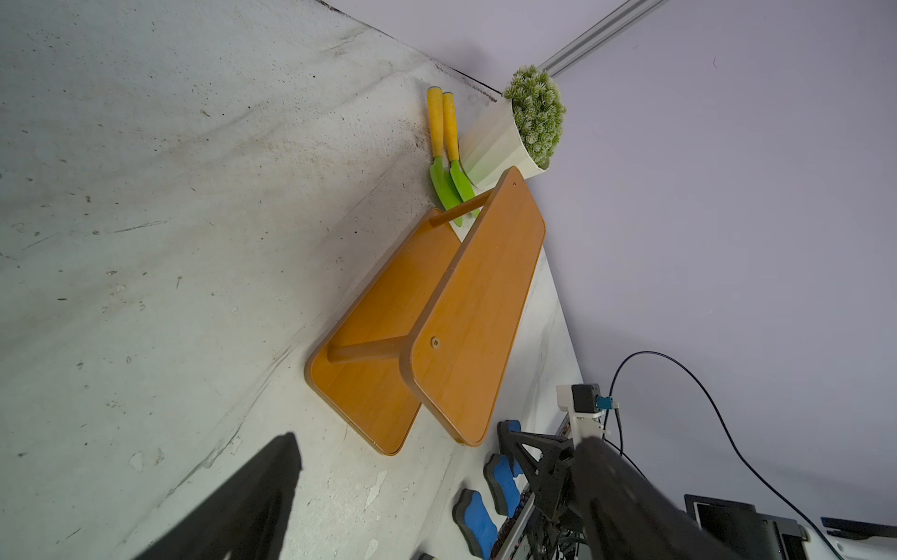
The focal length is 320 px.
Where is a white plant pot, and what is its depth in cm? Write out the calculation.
Pixel: (490, 148)
Endpoints: (461, 165), (519, 136)
Size in the image = √((519 − 461)² + (165 − 136)²) = 65 px
Actual size ≈ 11.4 cm
Distance = focal length × actual size ÷ size in the image = 320 × 11.4 ÷ 65 = 56.1 cm
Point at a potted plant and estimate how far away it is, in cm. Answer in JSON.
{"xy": [515, 133], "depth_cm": 48.3}
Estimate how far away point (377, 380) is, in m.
0.336
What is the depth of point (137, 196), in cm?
23.1
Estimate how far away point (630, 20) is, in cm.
61.9
